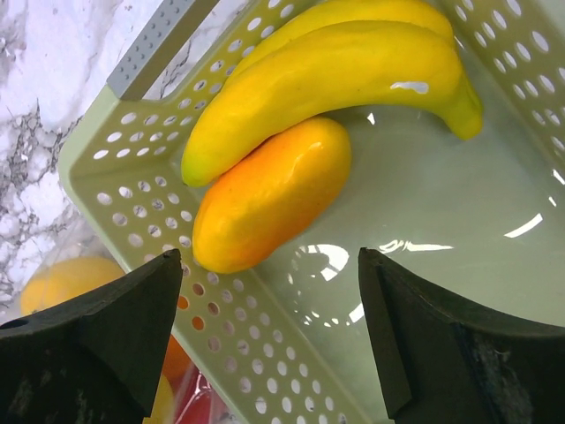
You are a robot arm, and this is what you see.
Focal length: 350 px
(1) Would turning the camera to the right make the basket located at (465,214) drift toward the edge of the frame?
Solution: no
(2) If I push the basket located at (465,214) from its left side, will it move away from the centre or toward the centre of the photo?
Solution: away from the centre
